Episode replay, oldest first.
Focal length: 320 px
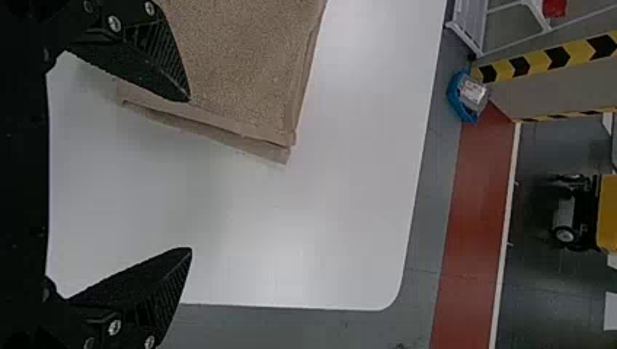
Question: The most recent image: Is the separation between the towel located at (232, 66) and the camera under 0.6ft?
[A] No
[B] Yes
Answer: [A] No

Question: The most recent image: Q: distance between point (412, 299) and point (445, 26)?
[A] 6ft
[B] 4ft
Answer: [A] 6ft

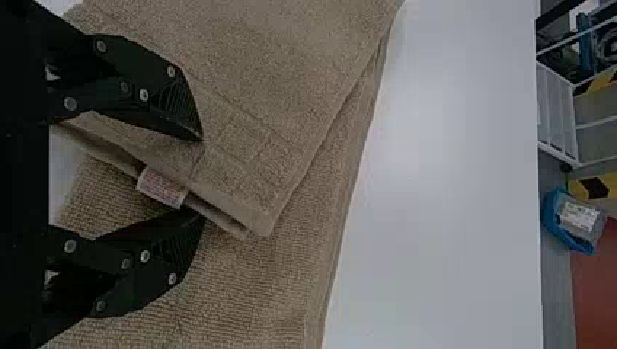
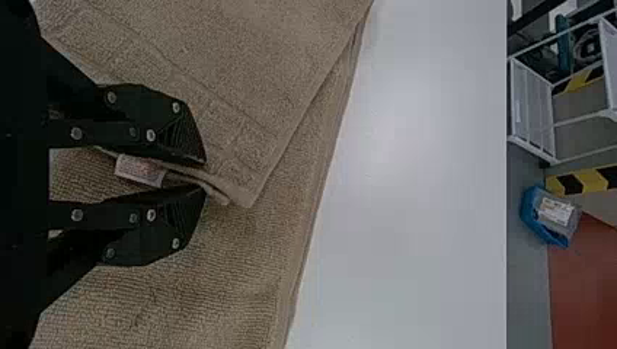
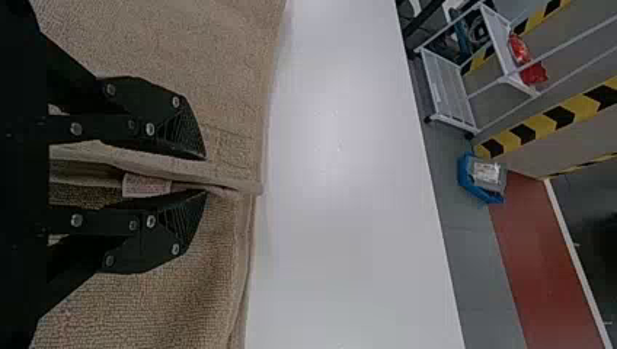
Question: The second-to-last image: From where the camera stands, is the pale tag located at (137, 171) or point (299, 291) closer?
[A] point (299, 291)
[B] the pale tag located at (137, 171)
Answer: [B] the pale tag located at (137, 171)

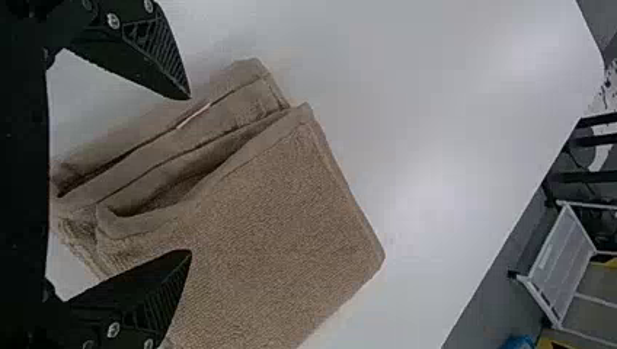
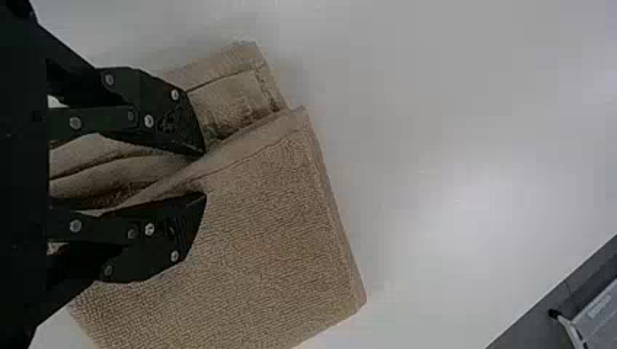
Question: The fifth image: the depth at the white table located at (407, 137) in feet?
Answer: 1ft

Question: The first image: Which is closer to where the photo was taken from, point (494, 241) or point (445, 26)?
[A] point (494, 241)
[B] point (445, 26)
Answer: [B] point (445, 26)

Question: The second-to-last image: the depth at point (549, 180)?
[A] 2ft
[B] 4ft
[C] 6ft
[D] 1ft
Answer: [C] 6ft

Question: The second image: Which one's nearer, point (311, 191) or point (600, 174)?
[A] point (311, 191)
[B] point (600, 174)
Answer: [A] point (311, 191)

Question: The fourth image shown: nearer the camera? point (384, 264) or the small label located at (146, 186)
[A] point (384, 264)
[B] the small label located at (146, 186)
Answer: [B] the small label located at (146, 186)

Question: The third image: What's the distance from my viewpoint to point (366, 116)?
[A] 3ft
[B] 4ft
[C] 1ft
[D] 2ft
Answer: [C] 1ft

